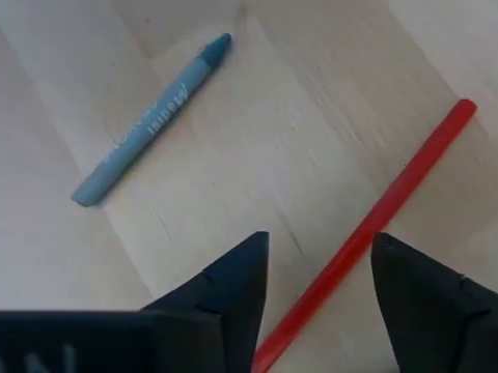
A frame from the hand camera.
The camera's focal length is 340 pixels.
the grey-blue crayon @ x=149, y=122 vert. offset from the tool axis, wrist cam: 3.5 cm up.
lateral and vertical end effector move to the plain red pencil @ x=374, y=224: 2.0 cm right, 0.0 cm up.
the grey-blue crayon @ x=149, y=122 horizontal offset from tool tip: 6.8 cm left.
the plain red pencil @ x=374, y=224 forward offset from fingertips along the approach axis: 1.7 cm.
